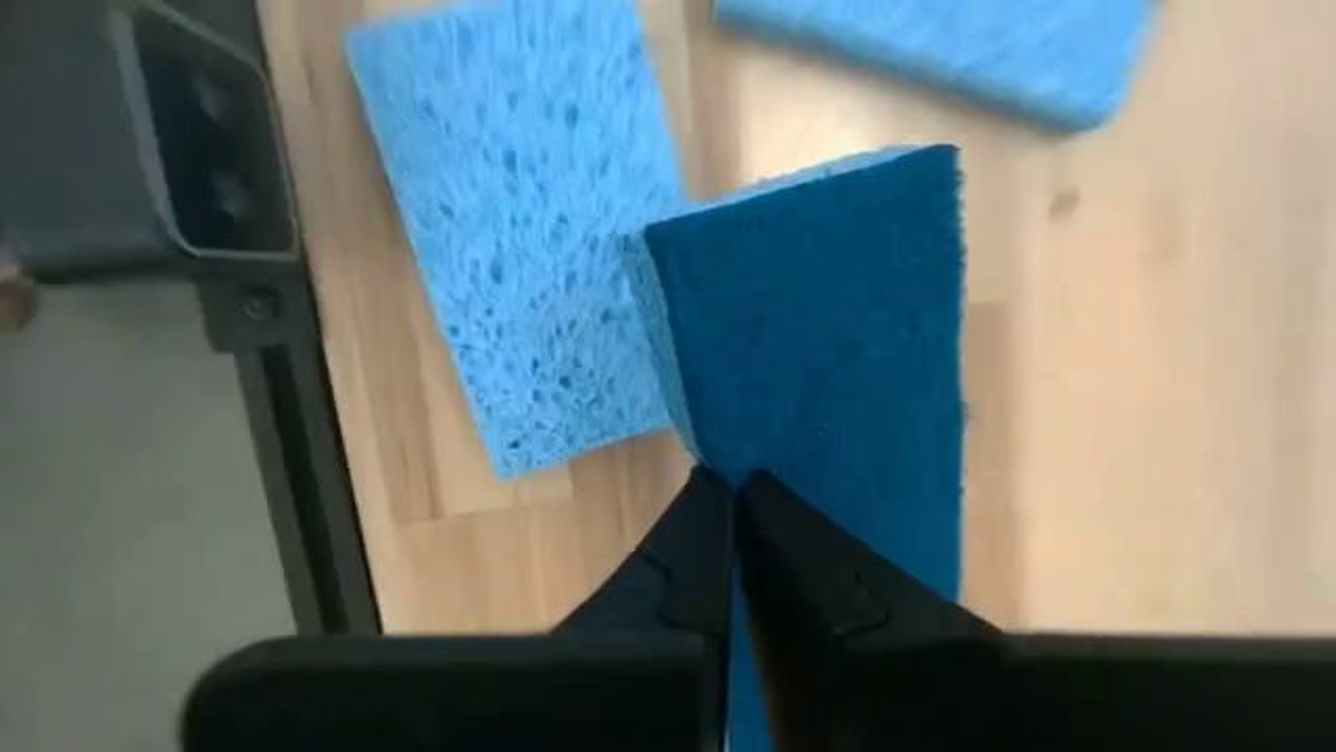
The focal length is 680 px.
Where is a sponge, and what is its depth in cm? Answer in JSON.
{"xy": [508, 86], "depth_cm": 20.6}
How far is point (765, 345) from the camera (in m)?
0.099
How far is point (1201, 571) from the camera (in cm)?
23.5
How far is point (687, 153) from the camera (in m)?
0.219
